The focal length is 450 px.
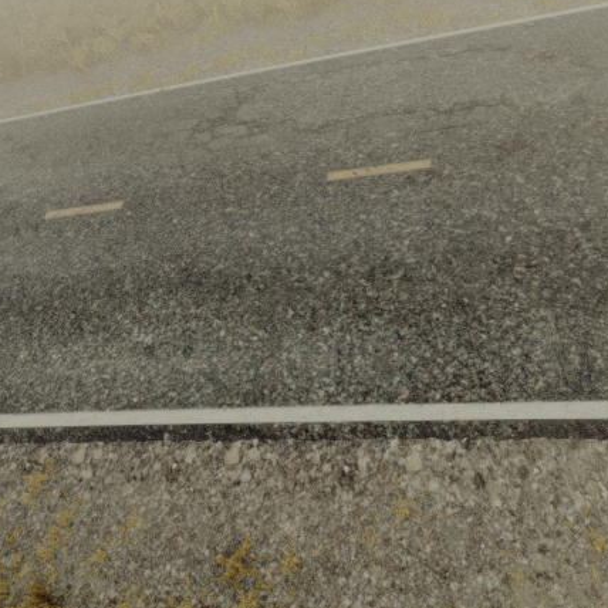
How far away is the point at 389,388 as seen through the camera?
15.7 ft

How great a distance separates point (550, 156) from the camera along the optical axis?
19.1 feet

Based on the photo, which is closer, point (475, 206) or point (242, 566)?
point (242, 566)

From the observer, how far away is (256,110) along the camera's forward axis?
846 centimetres

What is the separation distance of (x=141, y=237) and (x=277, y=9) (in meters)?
7.21

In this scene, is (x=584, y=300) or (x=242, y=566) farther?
(x=584, y=300)

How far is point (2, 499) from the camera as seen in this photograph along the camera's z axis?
18.2ft

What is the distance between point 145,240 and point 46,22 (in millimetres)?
10166

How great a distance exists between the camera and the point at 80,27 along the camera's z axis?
1310 centimetres

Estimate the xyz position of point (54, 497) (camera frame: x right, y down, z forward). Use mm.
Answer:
(-2833, 2233, 5381)

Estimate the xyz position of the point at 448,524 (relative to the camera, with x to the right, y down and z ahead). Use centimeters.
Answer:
(134, 205, 403)

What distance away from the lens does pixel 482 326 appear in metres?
4.82

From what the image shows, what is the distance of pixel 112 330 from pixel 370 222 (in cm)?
374

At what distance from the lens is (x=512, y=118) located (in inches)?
254

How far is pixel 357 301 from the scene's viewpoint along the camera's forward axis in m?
5.45

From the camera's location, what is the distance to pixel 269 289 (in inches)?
234

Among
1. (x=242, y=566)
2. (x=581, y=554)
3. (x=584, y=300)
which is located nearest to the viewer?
(x=581, y=554)

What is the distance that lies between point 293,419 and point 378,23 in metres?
8.62

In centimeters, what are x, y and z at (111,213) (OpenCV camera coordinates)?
(-310, -145, 776)

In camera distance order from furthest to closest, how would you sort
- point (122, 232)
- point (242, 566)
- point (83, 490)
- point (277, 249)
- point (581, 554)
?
point (122, 232) → point (277, 249) → point (83, 490) → point (242, 566) → point (581, 554)

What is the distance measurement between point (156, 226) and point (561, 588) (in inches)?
266

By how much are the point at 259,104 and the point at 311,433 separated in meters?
6.32

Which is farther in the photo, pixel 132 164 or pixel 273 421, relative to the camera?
pixel 132 164
